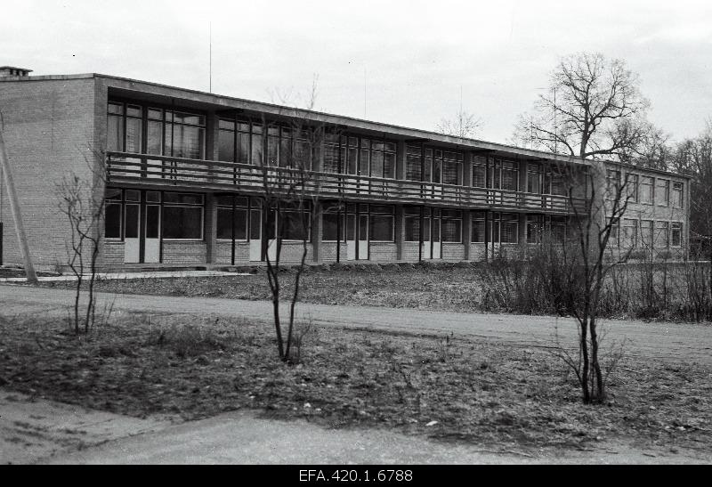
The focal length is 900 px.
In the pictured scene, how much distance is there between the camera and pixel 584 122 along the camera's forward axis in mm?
77125

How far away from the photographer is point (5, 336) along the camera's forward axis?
12578mm

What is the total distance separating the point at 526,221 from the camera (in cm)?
6134

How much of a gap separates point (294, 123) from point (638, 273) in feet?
30.4

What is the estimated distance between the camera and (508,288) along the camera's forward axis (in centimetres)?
1991

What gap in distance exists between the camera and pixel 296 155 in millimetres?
10648

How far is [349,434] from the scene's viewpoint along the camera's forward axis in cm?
745

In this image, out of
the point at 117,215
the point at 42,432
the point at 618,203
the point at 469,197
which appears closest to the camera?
the point at 42,432

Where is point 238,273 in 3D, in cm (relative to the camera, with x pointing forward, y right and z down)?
(3638, -475, 123)

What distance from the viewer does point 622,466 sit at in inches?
260

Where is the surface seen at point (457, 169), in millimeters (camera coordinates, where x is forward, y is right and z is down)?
(55781, 6343, -4598)

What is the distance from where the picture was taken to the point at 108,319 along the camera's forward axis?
14430mm

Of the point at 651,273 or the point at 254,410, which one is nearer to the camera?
the point at 254,410

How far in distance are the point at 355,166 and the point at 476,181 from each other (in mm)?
12086

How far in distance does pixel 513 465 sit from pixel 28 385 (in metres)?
5.28

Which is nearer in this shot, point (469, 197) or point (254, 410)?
point (254, 410)

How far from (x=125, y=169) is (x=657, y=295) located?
22085 millimetres

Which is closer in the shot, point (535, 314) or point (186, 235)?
point (535, 314)

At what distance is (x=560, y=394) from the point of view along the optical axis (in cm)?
922

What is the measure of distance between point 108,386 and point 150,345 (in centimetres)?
257

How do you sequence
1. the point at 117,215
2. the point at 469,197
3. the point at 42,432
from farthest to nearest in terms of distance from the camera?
1. the point at 469,197
2. the point at 117,215
3. the point at 42,432

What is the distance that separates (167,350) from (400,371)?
10.4ft

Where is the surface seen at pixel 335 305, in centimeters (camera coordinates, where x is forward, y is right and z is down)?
(2014, -45, 140)
